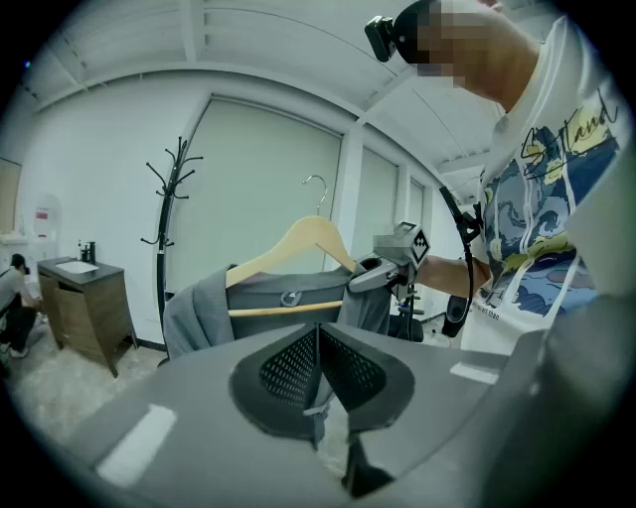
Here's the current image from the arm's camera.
[request] How far away does the point at (286, 124) sit from the point where this was shot? Tell me briefly.
[reply] About 4.1 ft from the camera.
[request] How far away does the point at (234, 256) sit from the point where this was shot? Tell me briefly.
[reply] About 4.0 ft from the camera.
[request] How far away does the point at (428, 160) sit from the point where this was shot? Tell me briefly.
[reply] About 5.8 ft from the camera.
[request] How far away does the point at (321, 119) sit from the point where this was shot? Tell me briefly.
[reply] About 4.2 ft from the camera.
